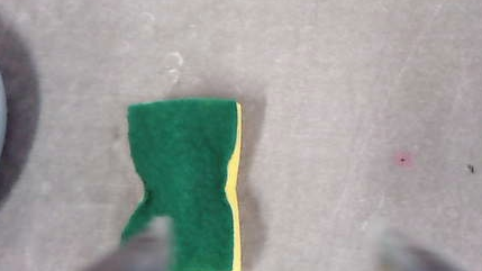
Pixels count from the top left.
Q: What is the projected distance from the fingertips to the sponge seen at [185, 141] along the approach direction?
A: I'd say 15.2 centimetres.
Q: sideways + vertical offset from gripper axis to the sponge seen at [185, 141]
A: It's 4.9 centimetres left and 3.4 centimetres down.
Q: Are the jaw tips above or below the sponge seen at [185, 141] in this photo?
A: The jaw tips appear below the sponge seen at [185, 141] in the photo.
